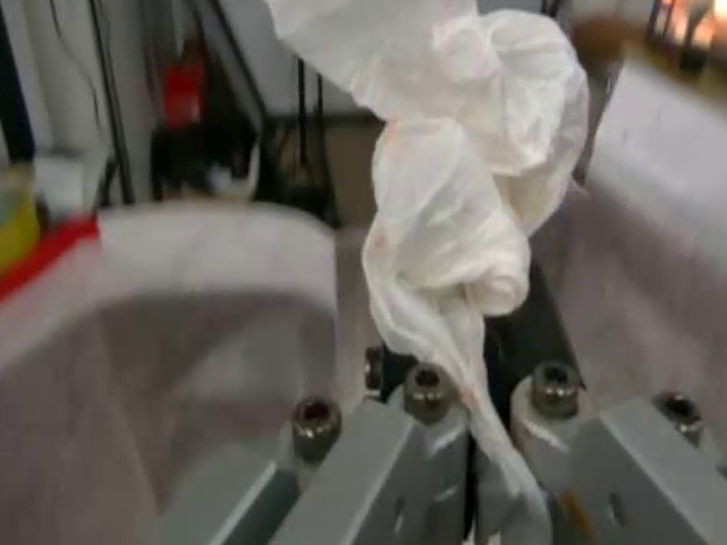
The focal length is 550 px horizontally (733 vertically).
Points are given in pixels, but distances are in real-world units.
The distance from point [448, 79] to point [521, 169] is 2.3cm.
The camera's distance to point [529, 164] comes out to 12.2cm.
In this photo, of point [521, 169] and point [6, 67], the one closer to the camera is point [521, 169].
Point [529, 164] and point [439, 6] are 3.4cm apart.
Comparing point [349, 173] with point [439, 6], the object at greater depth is point [349, 173].
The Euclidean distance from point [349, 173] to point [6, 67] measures 146.3cm.
